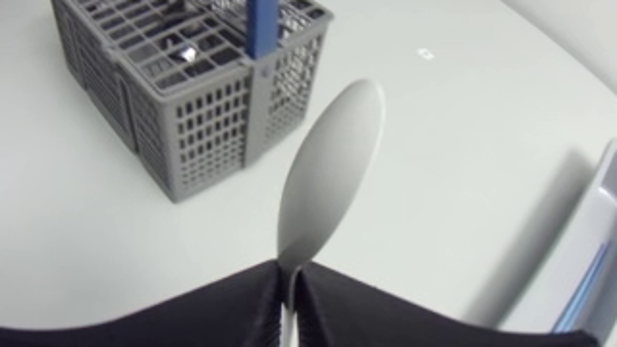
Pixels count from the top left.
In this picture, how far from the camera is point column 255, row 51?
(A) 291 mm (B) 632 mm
(A)
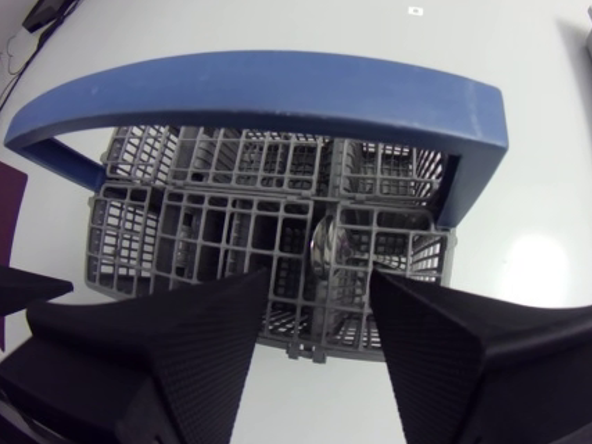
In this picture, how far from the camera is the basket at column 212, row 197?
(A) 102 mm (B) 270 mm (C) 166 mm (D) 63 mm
(C)
